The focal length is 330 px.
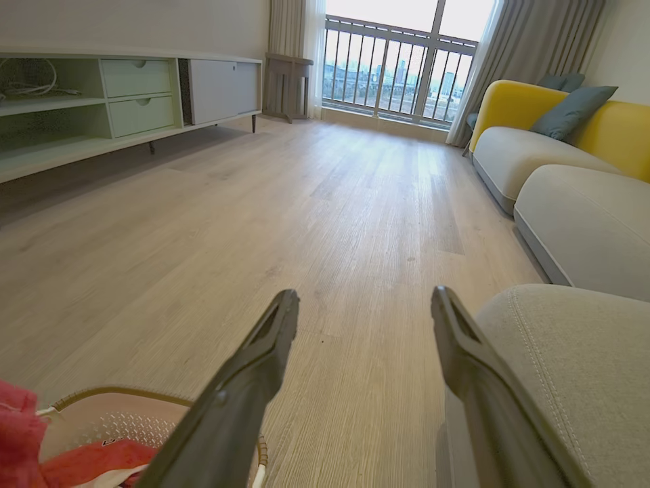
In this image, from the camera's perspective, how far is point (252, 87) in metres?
2.494

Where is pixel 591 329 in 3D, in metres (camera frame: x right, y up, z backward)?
(0.307, -0.099, -0.354)

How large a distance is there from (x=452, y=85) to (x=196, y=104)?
307.5cm

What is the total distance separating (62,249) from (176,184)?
637 millimetres

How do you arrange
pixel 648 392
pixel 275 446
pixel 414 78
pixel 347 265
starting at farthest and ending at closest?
pixel 414 78 → pixel 347 265 → pixel 275 446 → pixel 648 392

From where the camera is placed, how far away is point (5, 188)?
4.645 feet

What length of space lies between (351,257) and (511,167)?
3.640 ft

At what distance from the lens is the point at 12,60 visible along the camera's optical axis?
1.228 m

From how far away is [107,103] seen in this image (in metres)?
1.379

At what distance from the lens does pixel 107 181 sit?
1573 millimetres

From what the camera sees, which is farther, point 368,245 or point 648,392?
point 368,245

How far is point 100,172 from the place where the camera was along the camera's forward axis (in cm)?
166.7

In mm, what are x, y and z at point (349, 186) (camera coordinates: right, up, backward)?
(139, 323, -1888)

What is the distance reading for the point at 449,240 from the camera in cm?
139.3

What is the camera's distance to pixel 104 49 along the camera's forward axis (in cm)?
128.7

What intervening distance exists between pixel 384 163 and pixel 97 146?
68.44 inches

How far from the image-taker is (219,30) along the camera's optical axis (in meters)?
2.635

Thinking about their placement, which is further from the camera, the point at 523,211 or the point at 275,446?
the point at 523,211

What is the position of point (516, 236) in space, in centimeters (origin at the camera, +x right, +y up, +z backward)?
(91.3, 3.2, -150.8)

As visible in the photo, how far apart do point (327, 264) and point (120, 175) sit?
45.25 inches

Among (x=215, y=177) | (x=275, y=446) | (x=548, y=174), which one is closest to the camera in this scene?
(x=275, y=446)

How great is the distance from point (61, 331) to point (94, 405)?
0.418 m

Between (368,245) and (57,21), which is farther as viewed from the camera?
(57,21)
